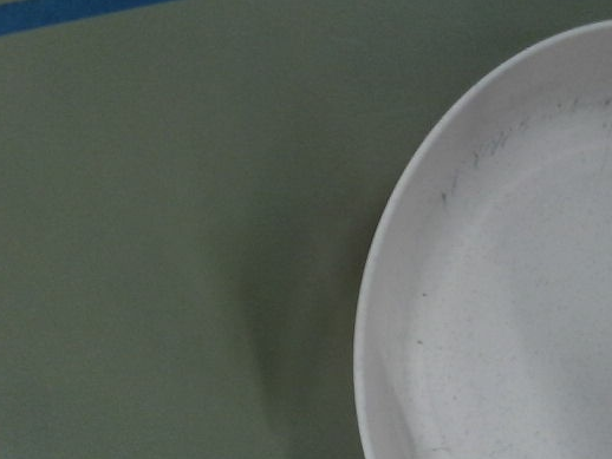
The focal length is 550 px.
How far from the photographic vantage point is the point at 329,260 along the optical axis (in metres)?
0.193

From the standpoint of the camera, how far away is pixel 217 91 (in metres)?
0.192

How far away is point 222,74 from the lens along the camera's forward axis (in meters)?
0.193

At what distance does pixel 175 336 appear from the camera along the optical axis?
0.605 ft

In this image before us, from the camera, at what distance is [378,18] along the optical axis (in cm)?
20.2

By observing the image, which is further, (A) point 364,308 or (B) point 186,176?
(B) point 186,176

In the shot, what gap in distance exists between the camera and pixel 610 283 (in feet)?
0.639

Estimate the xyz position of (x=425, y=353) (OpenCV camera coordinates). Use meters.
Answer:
(0.041, 0.042, 0.184)

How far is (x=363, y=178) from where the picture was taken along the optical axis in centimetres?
19.7

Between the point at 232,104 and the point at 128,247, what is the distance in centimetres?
6.0

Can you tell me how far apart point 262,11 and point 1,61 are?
0.286 feet

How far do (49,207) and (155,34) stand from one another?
0.222ft

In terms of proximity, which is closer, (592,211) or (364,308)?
(364,308)

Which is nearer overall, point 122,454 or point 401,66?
point 122,454

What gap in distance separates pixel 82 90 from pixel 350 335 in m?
0.122

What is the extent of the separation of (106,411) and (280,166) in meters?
0.100

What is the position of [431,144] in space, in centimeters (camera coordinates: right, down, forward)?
(3.9, -2.6, 16.8)

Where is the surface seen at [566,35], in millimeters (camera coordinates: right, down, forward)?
(84, -62, 175)

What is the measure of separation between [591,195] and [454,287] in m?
0.063

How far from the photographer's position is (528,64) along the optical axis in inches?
6.96

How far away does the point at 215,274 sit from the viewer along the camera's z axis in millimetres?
188
